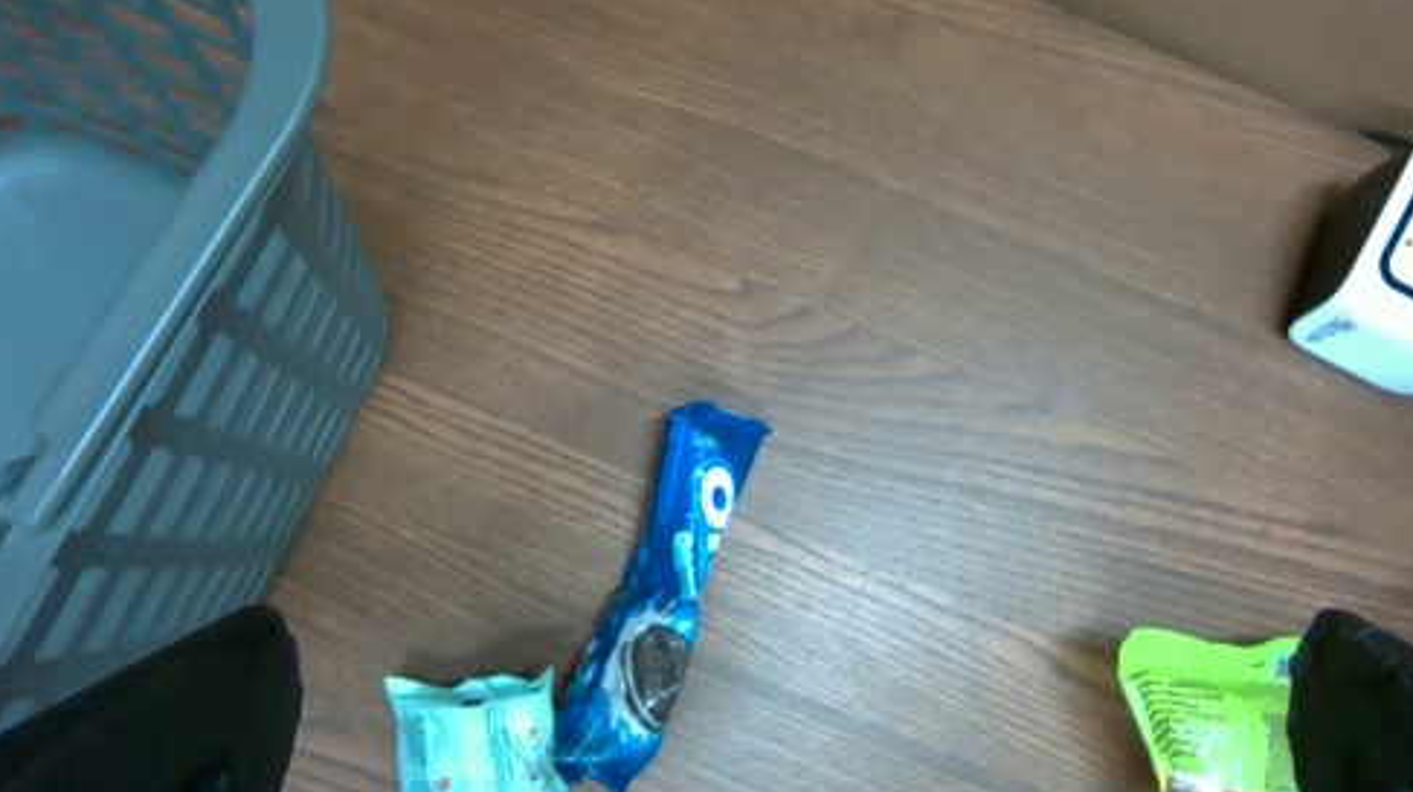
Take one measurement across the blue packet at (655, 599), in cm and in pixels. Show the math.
True size: about 17.9 cm
Opposite edges: (592, 775), (724, 413)
Size in pixels = sqrt((724 - 592)^2 + (775 - 413)^2) = 385 px
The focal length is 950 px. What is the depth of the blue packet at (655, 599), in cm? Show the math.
Depth = focal length * true size / size in pixels = 950 * 17.9 / 385 = 44.2 cm
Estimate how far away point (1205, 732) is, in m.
0.436
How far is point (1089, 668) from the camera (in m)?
0.496
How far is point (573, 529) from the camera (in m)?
0.483
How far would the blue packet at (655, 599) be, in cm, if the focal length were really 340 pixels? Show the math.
Depth = focal length * true size / size in pixels = 340 * 17.9 / 385 = 15.8 cm
